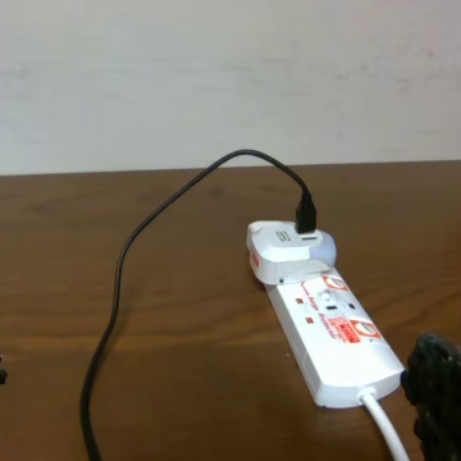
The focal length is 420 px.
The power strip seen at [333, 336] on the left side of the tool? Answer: no
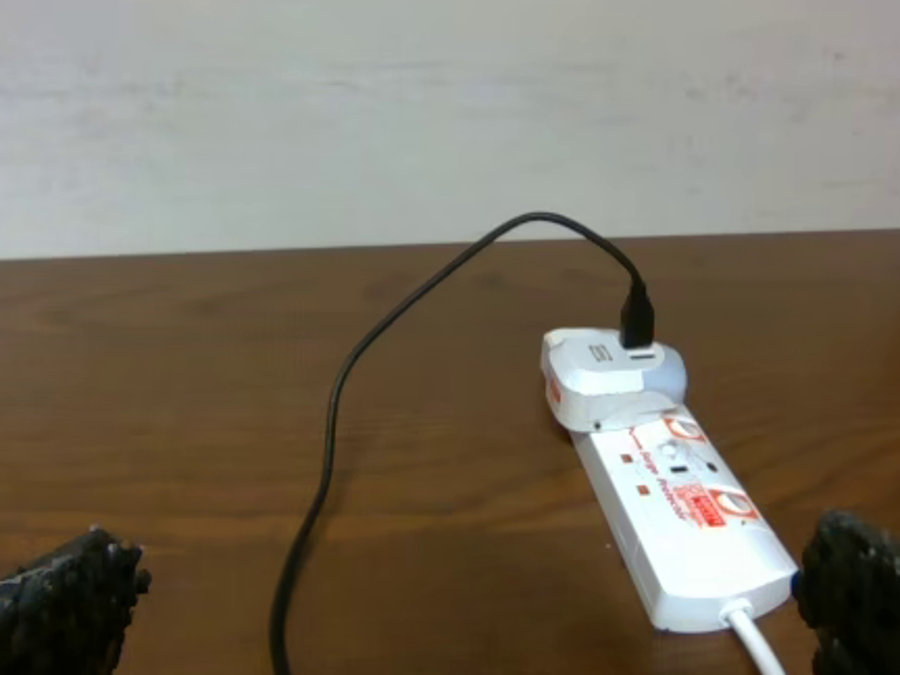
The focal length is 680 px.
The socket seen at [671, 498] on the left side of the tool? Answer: no
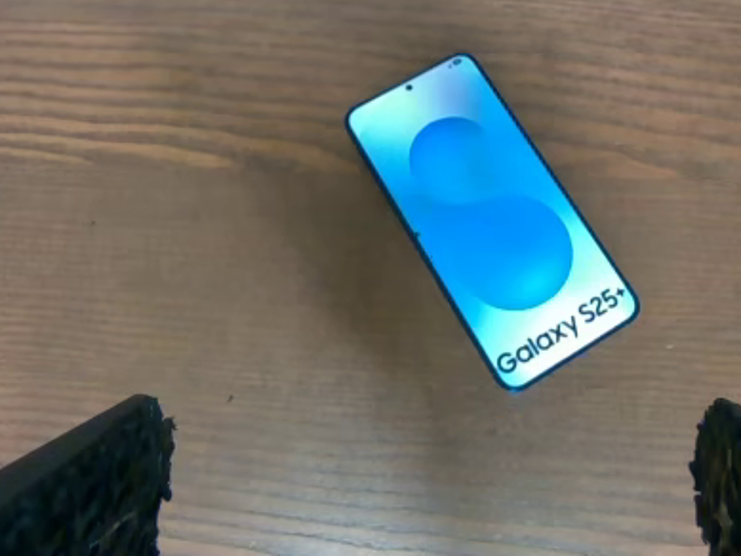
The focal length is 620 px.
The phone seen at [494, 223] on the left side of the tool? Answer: no
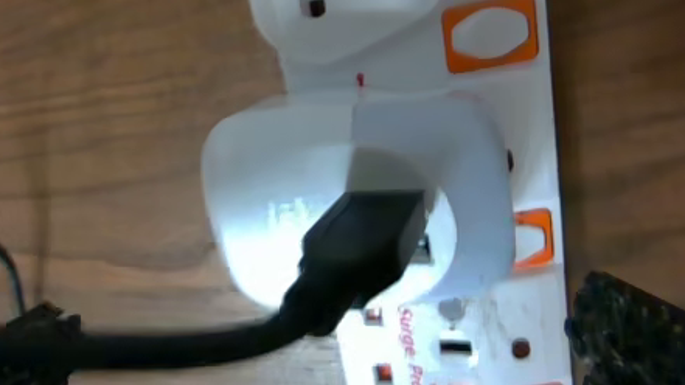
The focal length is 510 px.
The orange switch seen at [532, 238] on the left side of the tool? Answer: no
